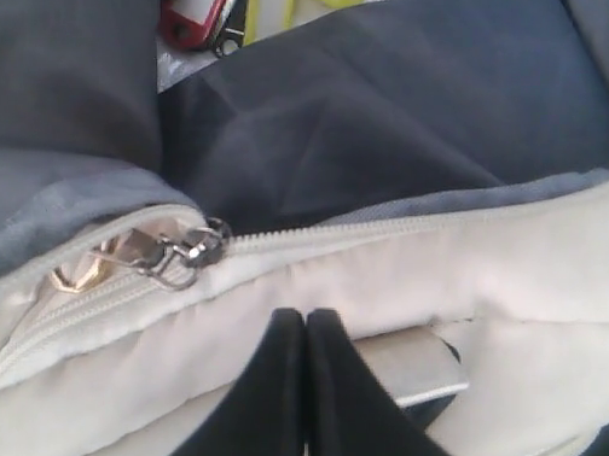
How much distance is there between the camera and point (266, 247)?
0.15 metres

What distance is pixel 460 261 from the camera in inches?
6.66

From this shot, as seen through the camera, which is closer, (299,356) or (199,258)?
(299,356)

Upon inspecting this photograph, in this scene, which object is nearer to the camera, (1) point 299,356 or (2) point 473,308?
(1) point 299,356

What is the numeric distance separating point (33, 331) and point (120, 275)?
2.8 cm

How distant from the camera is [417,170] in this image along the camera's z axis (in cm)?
19.0

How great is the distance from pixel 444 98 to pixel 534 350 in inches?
3.41

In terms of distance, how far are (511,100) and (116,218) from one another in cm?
14.3

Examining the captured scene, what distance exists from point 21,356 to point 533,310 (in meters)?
0.14

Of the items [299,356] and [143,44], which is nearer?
[299,356]

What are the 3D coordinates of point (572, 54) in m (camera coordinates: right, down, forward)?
(0.095, -0.062, 0.212)

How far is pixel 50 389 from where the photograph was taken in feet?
0.48

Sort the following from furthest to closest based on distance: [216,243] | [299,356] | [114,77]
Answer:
[114,77], [216,243], [299,356]

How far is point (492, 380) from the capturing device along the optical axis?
0.18m

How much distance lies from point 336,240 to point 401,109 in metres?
0.07

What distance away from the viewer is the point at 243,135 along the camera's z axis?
0.653 feet

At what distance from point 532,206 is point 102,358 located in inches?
4.75

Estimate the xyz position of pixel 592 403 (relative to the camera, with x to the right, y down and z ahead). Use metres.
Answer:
(0.084, 0.051, 0.180)

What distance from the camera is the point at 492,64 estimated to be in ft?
0.69

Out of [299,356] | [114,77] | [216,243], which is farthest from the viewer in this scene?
[114,77]

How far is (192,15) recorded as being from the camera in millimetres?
265

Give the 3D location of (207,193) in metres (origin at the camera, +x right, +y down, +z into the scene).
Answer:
(-0.032, -0.011, 0.197)

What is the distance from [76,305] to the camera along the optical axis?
15.6 centimetres
